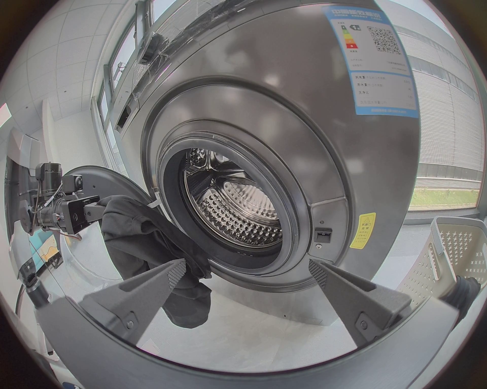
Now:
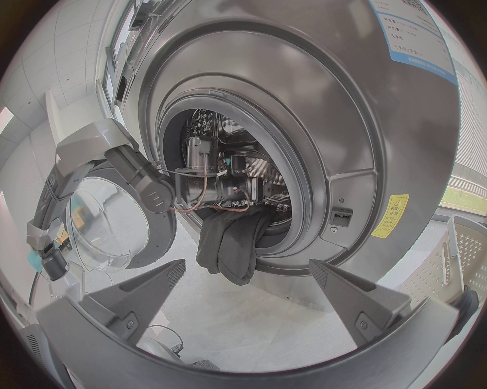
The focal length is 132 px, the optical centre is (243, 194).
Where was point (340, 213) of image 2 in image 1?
[322, 232]
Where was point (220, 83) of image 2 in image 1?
[220, 129]
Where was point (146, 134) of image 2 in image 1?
[146, 163]
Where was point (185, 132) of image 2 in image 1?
[183, 163]
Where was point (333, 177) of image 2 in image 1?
[313, 204]
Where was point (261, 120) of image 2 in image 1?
[254, 161]
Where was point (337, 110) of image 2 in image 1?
[312, 155]
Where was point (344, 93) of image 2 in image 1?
[317, 142]
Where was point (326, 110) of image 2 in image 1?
[305, 155]
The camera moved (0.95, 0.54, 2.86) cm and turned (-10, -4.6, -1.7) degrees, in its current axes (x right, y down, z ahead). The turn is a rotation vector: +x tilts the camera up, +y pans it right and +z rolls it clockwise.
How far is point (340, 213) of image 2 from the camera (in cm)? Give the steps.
In image 1: (322, 232)
Lens distortion: too large to triangulate
Depth: about 11.6 cm
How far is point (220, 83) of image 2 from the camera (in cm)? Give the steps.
In image 1: (220, 129)
Lens distortion: too large to triangulate
Depth: about 10.4 cm
